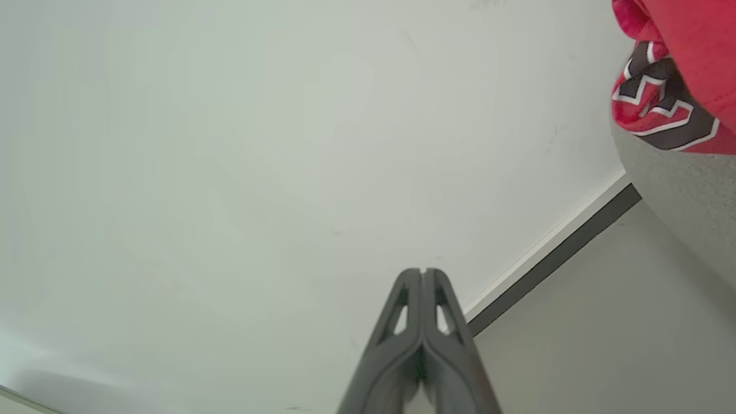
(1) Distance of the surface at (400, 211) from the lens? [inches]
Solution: The surface at (400, 211) sits about 28.0 in away.
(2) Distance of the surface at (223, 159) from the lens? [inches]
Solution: The surface at (223, 159) sits about 27.3 in away.
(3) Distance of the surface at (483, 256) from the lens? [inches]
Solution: The surface at (483, 256) sits about 29.2 in away.
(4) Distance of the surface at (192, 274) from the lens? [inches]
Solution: The surface at (192, 274) sits about 31.5 in away.
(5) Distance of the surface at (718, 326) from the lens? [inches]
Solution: The surface at (718, 326) sits about 17.3 in away.
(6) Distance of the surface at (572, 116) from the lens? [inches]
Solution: The surface at (572, 116) sits about 24.3 in away.
